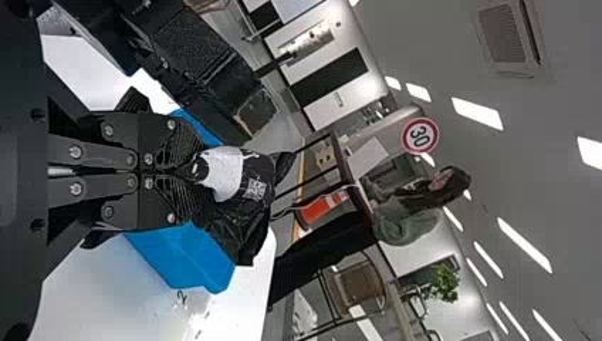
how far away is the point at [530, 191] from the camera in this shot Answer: About 3.61 metres
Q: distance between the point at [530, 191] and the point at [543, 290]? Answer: About 1.88 metres
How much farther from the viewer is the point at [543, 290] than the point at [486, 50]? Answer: About 1.43 metres
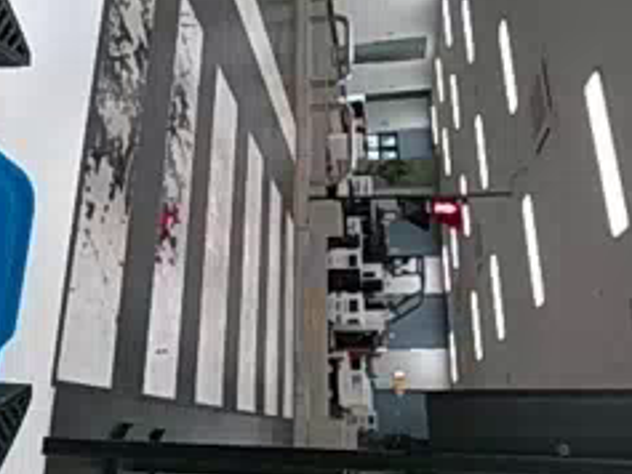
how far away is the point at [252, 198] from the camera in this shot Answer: About 4.69 metres
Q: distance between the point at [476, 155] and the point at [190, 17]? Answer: About 4.06 metres
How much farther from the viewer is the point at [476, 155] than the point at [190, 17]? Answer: About 3.21 metres
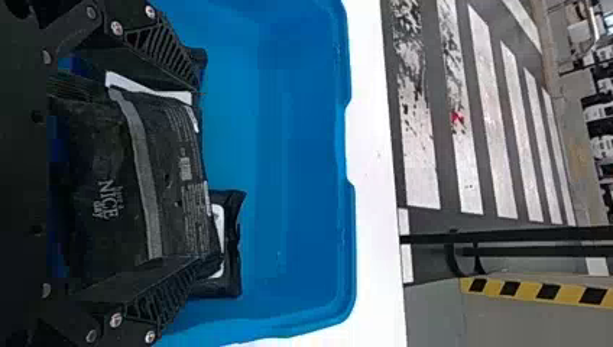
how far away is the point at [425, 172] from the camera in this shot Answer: About 2.07 metres
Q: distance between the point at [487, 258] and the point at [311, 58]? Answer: About 2.51 metres
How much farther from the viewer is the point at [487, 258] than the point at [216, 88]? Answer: About 2.03 metres
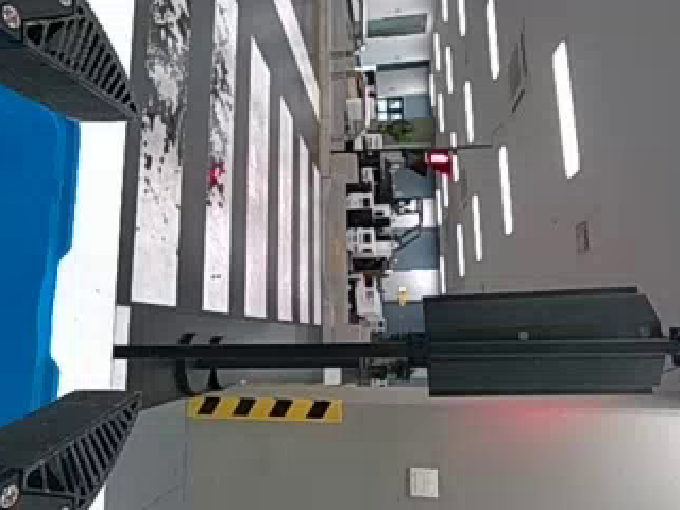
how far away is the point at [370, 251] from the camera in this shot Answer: About 7.71 metres
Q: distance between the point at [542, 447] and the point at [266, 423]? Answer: About 1.25 metres
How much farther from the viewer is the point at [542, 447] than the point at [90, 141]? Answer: About 1.59 metres
